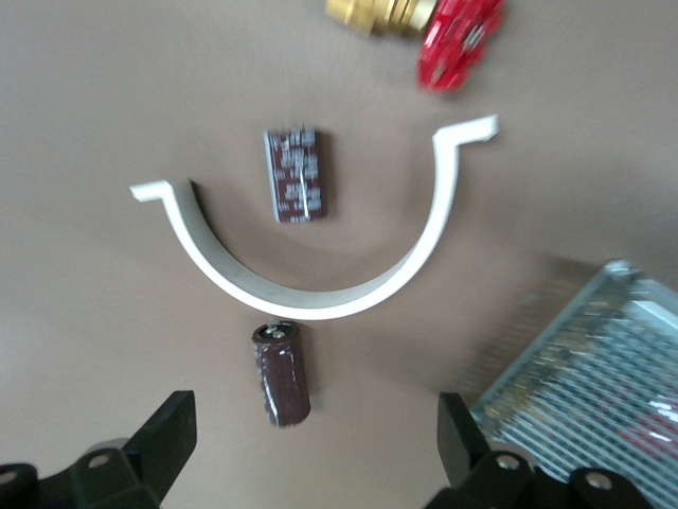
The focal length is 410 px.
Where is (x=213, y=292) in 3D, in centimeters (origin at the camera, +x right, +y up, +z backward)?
(-8.6, -2.2, -27.3)

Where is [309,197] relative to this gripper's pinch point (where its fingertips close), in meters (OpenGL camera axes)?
(-0.006, 0.094, -0.046)

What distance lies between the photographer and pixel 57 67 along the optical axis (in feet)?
0.815

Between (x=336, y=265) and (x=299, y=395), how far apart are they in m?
0.089

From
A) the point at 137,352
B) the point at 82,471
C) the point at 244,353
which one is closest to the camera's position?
the point at 82,471

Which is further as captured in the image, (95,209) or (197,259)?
(95,209)

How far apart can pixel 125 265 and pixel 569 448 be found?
29.4cm

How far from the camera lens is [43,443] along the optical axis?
14.67 inches

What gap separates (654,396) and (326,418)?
188 millimetres

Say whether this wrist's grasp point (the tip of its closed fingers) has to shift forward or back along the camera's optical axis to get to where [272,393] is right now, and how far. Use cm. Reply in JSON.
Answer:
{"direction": "forward", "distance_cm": 9.3}

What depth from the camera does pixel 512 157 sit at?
204mm

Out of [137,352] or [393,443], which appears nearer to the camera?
[393,443]

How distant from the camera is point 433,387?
0.839 ft

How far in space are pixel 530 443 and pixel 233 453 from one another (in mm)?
216

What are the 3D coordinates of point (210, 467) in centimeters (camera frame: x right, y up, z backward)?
(-10.7, -16.8, -32.9)

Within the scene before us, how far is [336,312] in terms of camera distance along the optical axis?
0.229 m

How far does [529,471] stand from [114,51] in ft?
0.928

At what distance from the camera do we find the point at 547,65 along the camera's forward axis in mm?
188

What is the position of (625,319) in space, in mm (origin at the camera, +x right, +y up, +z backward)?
(124, -26, -178)

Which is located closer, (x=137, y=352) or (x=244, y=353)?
(x=244, y=353)

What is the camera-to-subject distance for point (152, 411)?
32.4 centimetres

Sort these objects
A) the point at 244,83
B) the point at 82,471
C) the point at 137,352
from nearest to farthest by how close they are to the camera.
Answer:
the point at 82,471, the point at 244,83, the point at 137,352

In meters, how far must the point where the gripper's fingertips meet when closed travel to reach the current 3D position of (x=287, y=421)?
0.109

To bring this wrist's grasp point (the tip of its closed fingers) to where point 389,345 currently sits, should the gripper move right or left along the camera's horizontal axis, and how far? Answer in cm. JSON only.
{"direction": "right", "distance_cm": 3.9}

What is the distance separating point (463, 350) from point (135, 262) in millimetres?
224

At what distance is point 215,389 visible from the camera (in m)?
0.301

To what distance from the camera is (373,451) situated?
283 mm
